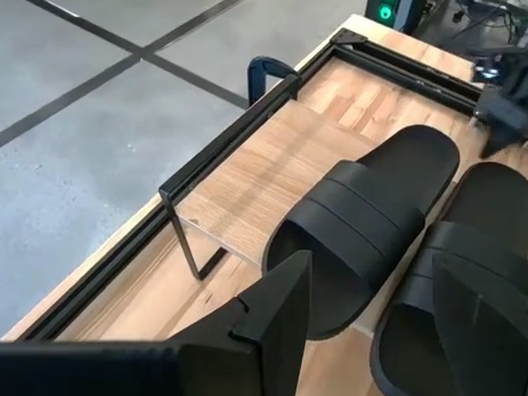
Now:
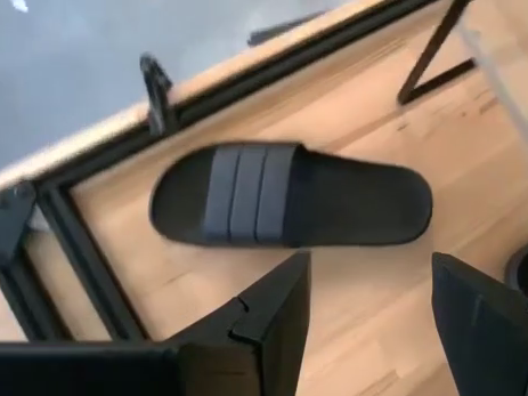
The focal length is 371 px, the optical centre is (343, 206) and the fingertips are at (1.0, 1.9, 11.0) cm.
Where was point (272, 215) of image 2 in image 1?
out of view
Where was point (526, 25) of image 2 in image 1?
[230, 198]
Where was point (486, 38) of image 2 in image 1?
[203, 221]
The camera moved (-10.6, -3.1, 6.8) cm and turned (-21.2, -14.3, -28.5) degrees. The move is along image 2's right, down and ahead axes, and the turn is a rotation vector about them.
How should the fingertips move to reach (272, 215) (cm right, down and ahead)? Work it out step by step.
Same point in image 1: out of view, so can't triangulate
Depth ~ 30.3 cm
Right of the camera = (x - centre x) * depth / focal length = (272 - 343) * 30.3 / 371 = -5.8 cm
Down from the camera = (y - centre y) * depth / focal length = (215 - 206) * 30.3 / 371 = 0.7 cm
From the fingertips = (right, down, depth) - fingertips = (-5.8, 0.7, 30.3) - (1.0, 1.9, 11.0) = (-6.8, -1.2, 19.3) cm
Would the fingertips close on that exact spot? no
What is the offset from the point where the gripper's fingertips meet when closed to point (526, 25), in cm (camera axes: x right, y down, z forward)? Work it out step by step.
Same point in image 1: (230, 198)
Lens distortion: small
Corrected for the turn = (230, 198) rotated by (21.2, 14.3, 28.5) degrees = (371, 26)
Shift in x = 371 - 526 = -155 px
Pixels from centre = 371 - 343 = 28 px
Depth = (focal length * move right - pixels from centre * move ahead) / shift = (371 * (-10.6) - 28 * 6.8) / (-155) = (-3932.6 - 190.4) / (-155) = -4123 / (-155) = 26.6 cm
Right of the camera ~ 13.3 cm
Down from the camera ~ -13.2 cm
From the fingertips = (right, down, depth) - fingertips = (13.3, -13.2, 26.6) - (1.0, 1.9, 11.0) = (12.3, -15.1, 15.6) cm
Would the fingertips close on that exact spot? no
